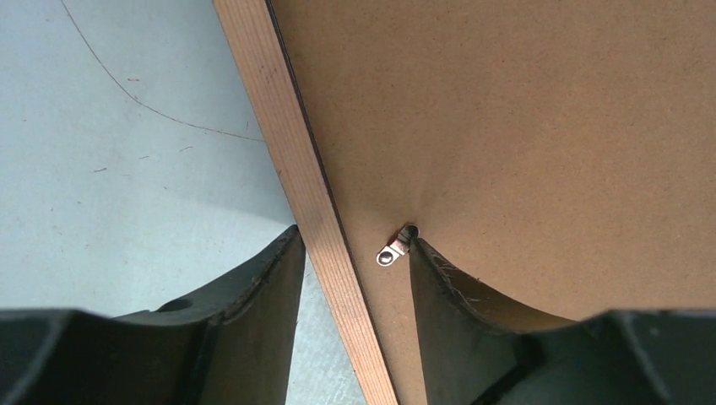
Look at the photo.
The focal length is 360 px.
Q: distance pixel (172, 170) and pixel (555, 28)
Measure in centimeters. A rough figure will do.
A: around 15 centimeters
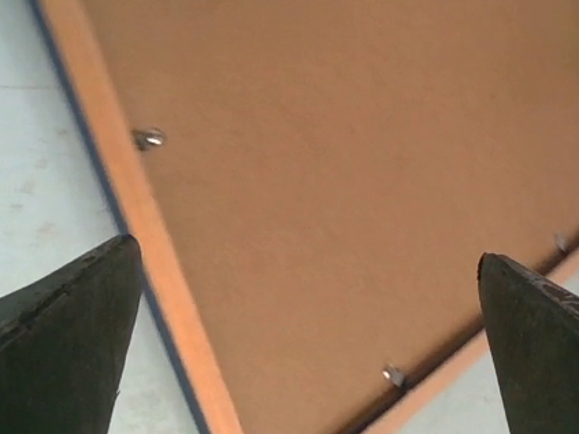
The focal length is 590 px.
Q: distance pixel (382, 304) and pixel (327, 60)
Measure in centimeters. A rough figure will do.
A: around 15 centimeters
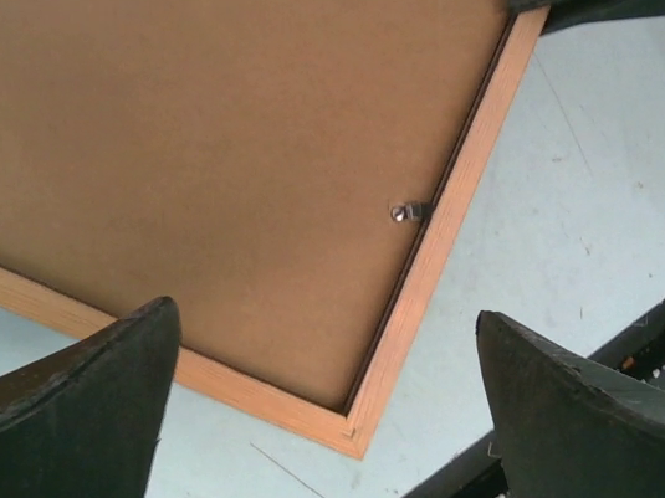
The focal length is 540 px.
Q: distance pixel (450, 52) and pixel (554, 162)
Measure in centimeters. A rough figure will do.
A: around 10 centimeters
